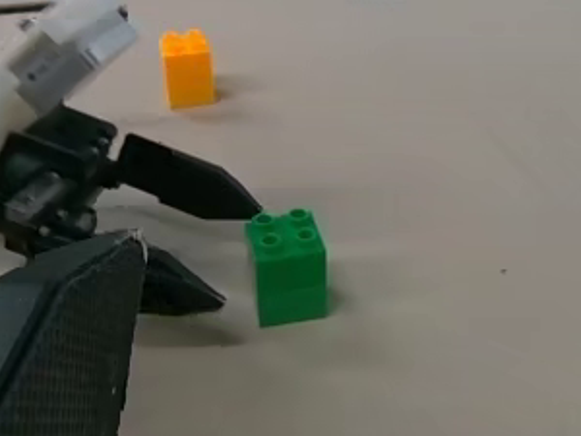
The green cube seen at 287,243: how wide?
Approx. 3.0 cm.

I'm wondering how far the green cube seen at 287,243 is from the orange-yellow cube seen at 186,53.
Approx. 21.8 cm.

Length of the green cube seen at 287,243?
Approx. 4.4 cm.

Depth check: which is nearer the camera, the green cube seen at 287,243 or the orange-yellow cube seen at 186,53?
The green cube.

Width of the orange-yellow cube seen at 186,53 please.
Approx. 3.0 cm.

What's the real length of the orange-yellow cube seen at 186,53, longest dimension?
Approx. 4.7 cm.

